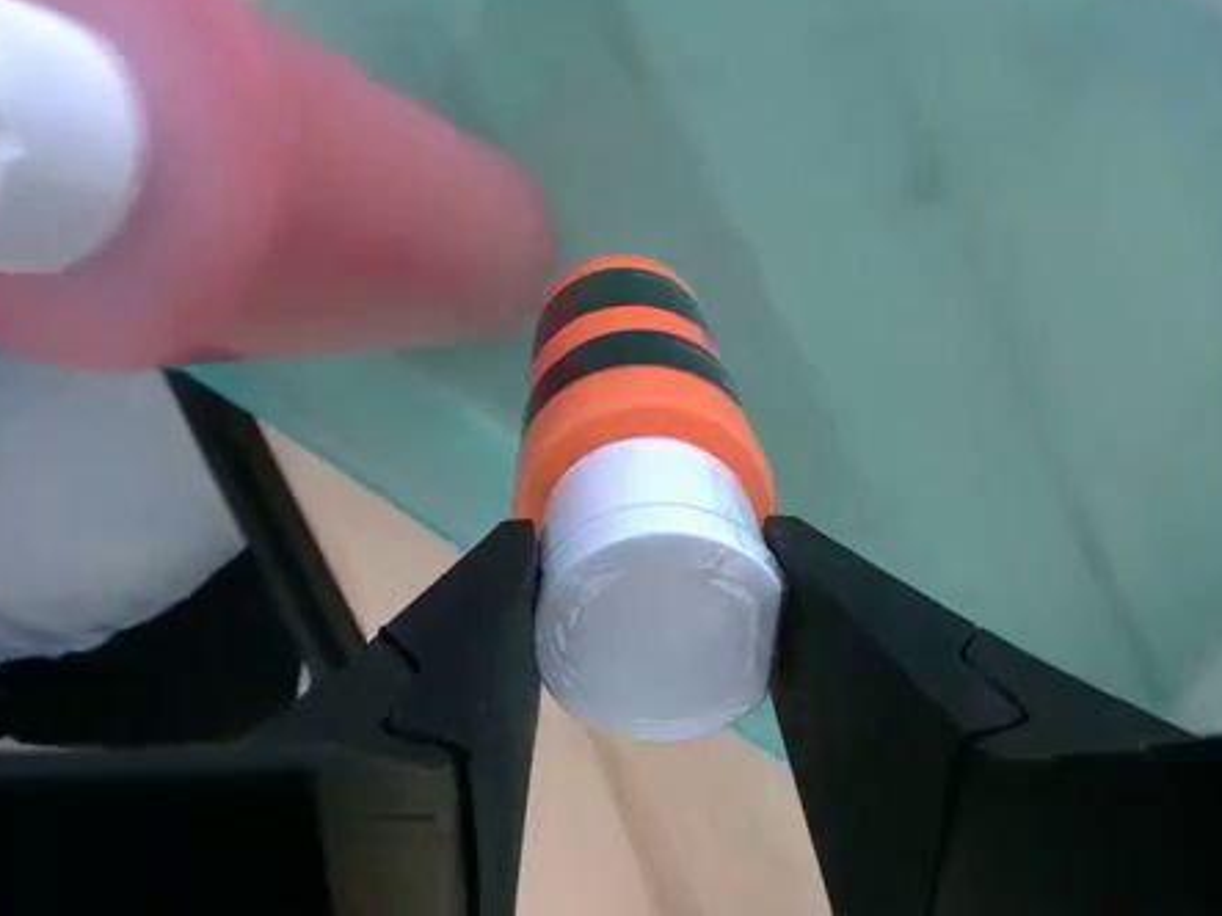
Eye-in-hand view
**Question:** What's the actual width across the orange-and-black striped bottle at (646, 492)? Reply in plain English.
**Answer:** Something like 31 millimetres.

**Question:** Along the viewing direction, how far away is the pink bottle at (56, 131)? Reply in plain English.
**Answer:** I'd estimate 85 millimetres.

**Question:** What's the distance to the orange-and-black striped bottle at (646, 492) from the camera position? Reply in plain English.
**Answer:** Somewhere near 94 millimetres.

